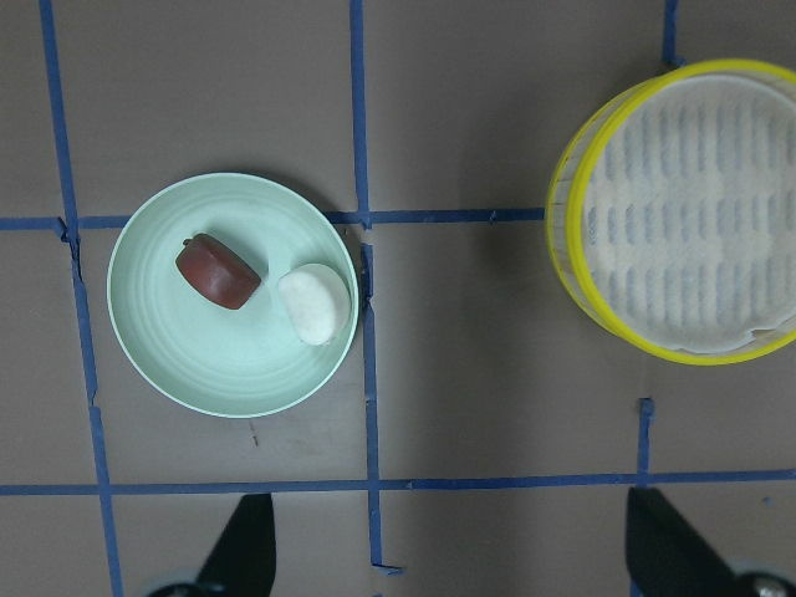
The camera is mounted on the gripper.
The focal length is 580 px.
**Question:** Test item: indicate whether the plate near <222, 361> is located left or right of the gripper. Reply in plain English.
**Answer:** For alignment with the plate near <222, 361>, the direction of travel is left.

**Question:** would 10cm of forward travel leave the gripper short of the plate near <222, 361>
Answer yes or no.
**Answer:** Yes.

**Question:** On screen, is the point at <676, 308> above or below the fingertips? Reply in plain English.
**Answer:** The point at <676, 308> appears above the fingertips in the picture.

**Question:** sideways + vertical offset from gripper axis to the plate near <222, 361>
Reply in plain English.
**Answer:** The alignment correction needed for the plate near <222, 361> in gripper coordinates is 16.7cm to the left and 3.1cm down.

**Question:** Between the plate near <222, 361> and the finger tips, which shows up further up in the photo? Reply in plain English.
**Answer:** In the photo, the plate near <222, 361> appears further up.

